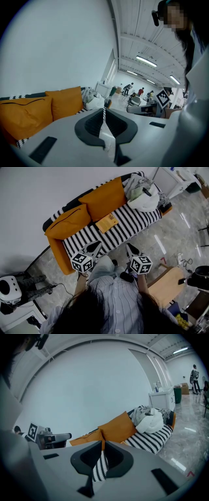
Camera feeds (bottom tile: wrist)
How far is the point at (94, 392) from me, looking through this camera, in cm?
Approximately 73.6 centimetres
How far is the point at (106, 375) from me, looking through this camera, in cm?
Approximately 71.4 centimetres
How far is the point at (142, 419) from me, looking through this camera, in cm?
Approximately 55.3 centimetres
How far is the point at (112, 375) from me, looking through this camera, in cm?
Approximately 72.7 centimetres
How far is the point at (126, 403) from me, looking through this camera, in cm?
Approximately 84.9 centimetres
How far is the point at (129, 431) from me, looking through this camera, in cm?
Approximately 68.3 centimetres
